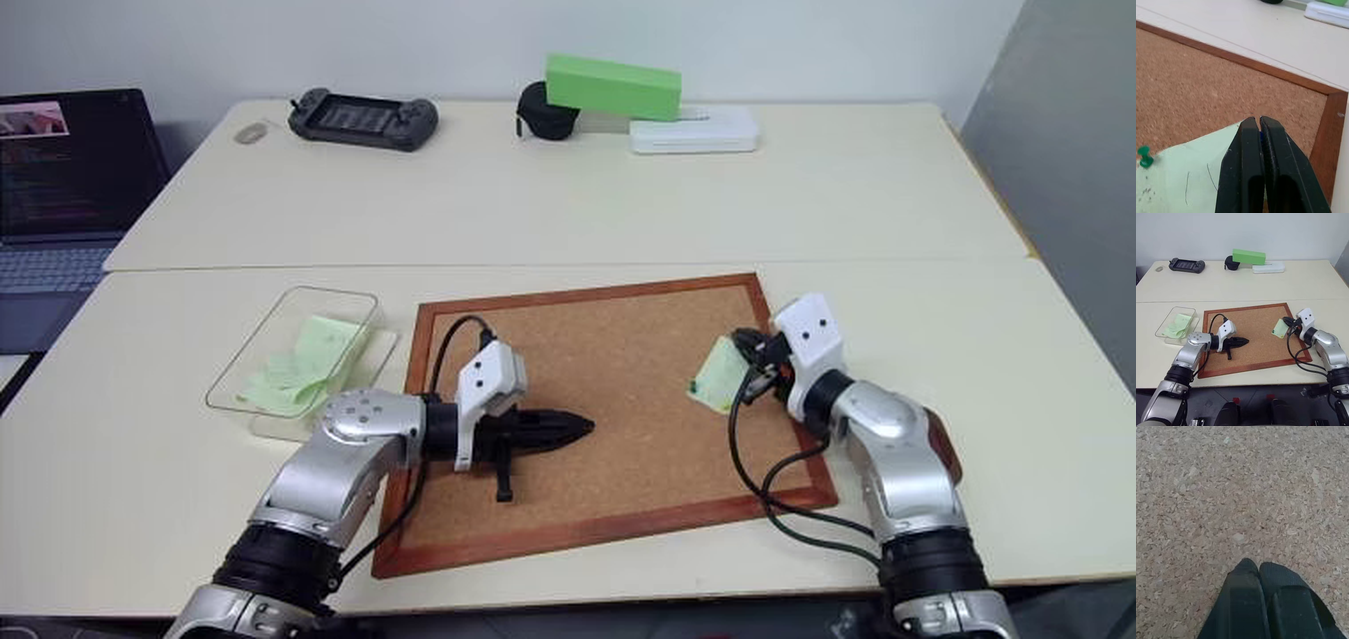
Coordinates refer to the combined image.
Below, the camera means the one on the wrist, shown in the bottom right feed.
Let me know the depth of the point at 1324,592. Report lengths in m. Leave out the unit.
0.108
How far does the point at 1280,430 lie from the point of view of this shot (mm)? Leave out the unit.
158
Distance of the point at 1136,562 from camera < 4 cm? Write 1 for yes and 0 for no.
0
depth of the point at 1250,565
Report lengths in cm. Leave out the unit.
10.8
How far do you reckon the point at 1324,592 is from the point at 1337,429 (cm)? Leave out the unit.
8.9
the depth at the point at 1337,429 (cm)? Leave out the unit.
16.4
